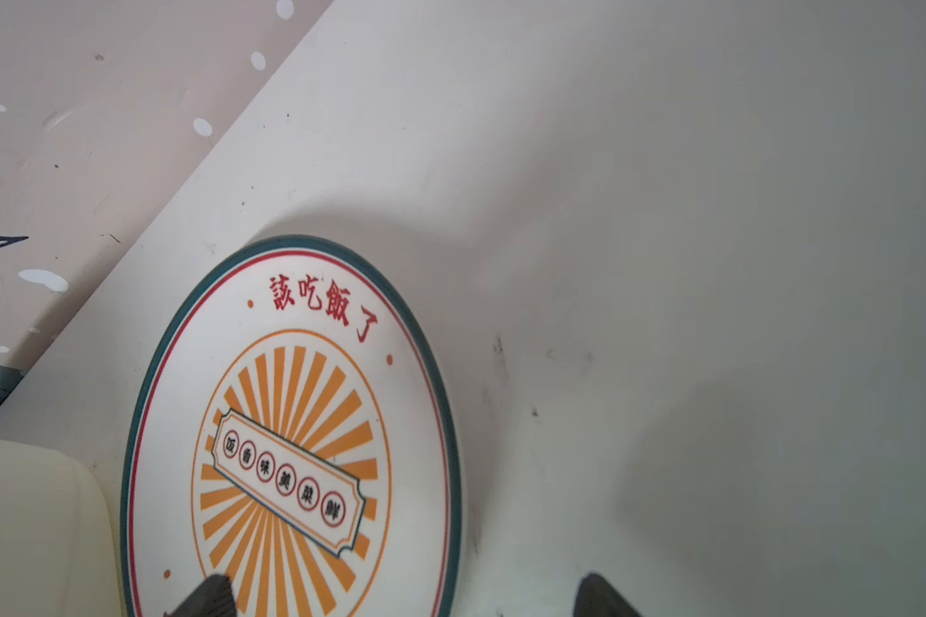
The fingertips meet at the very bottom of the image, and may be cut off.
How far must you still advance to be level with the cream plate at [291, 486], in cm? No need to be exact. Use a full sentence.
Along the gripper's pointing direction, the cream plate at [291, 486] lies ahead of the fingertips by 7 cm.
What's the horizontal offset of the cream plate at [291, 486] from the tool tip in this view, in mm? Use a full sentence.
The arm's lateral step to align the jaws with the cream plate at [291, 486] is 44 mm to the left.
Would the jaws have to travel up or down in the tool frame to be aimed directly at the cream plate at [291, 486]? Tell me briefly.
The gripper should go down.
